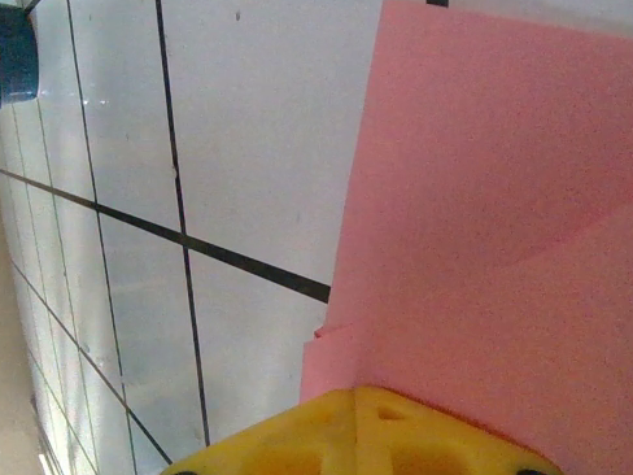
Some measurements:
In three-dimensional space, how far apart are the spot at [498, 338] and the spot at [441, 374]?
1.3 centimeters

In three-dimensional space, how far apart are the spot at [16, 196] and the spot at [192, 160]?
(A) 23.3 centimeters (B) 13.9 centimeters (C) 38.8 centimeters
(C) 38.8 centimeters

In three-dimensional space, how far apart are the spot at [297, 369] and the spot at [295, 142]?
(A) 5.1 centimeters (B) 7.3 centimeters
(A) 5.1 centimeters

Depth of the spot at [518, 245] from the viewer?
(A) 13.4 centimeters (B) 6.5 centimeters
(B) 6.5 centimeters

the depth at the spot at [441, 374]?
(A) 7.9 centimeters (B) 4.5 centimeters
(A) 7.9 centimeters

Which would the camera see as farther away: the spot at [192, 160] or the spot at [297, 369]?
(A) the spot at [297, 369] (B) the spot at [192, 160]
(B) the spot at [192, 160]

